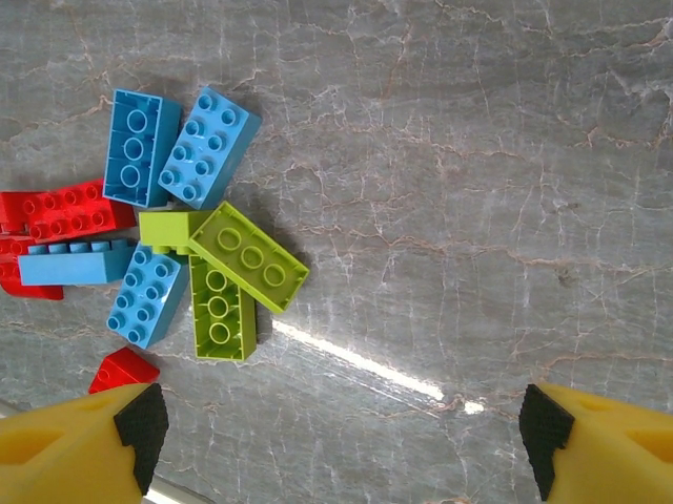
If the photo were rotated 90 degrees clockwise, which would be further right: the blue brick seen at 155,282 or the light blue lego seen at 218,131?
the light blue lego
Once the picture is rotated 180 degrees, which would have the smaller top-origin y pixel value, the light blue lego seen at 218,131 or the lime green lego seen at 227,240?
the lime green lego
